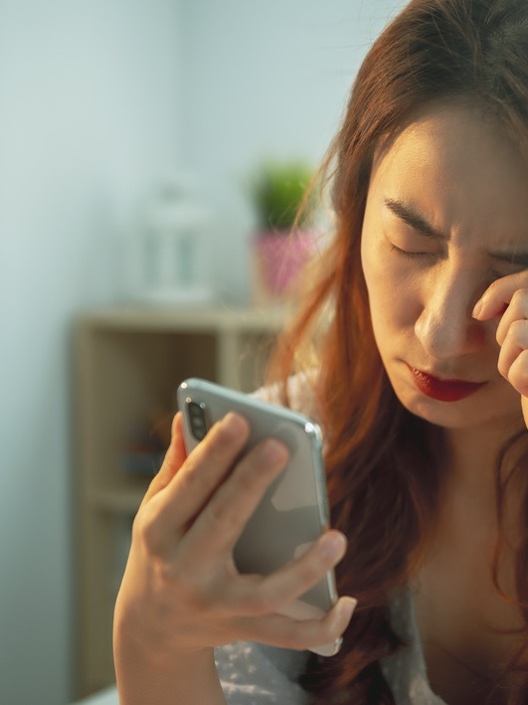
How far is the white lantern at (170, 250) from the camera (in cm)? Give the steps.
Edges: (176, 183), (175, 304)
Real span ≈ 31.3 cm
Apparent span = √((176 − 175)² + (304 − 183)²) = 121 px
Focal length ≈ 1060 px
Distance from the camera = focal length × real span ÷ apparent span = 1060 × 31.3 ÷ 121 = 274.2 cm
